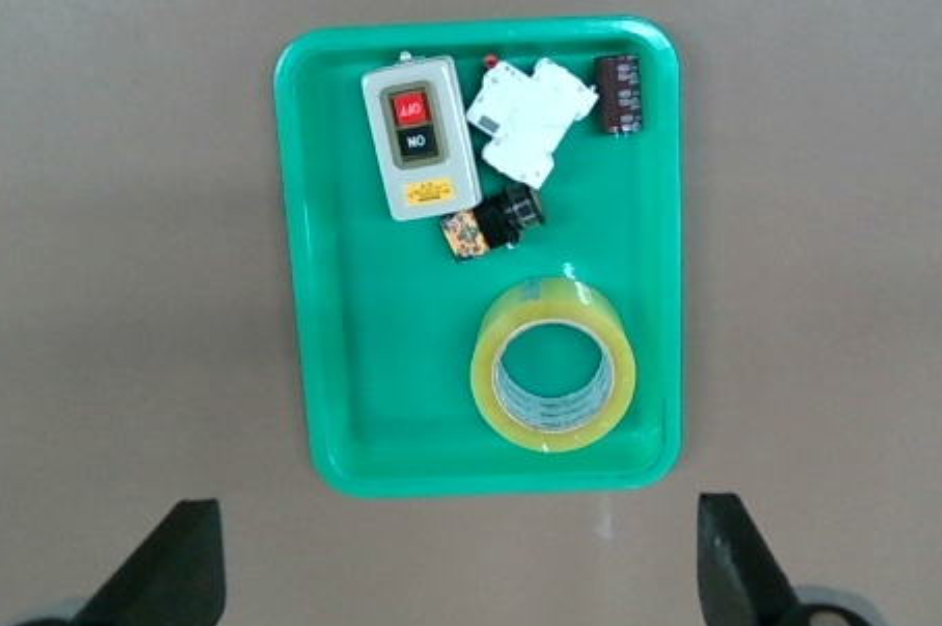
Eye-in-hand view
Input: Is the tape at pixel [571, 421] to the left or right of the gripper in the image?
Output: right
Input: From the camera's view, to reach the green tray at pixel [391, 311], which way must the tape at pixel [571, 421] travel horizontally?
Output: left
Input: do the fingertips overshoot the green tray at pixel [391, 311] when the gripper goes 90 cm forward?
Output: Yep.
